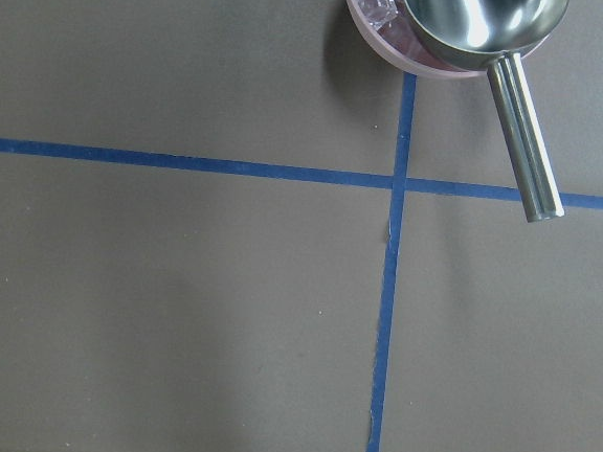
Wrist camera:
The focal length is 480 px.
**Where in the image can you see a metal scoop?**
[459, 16]

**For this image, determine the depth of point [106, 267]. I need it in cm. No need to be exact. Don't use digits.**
thirty-six centimetres

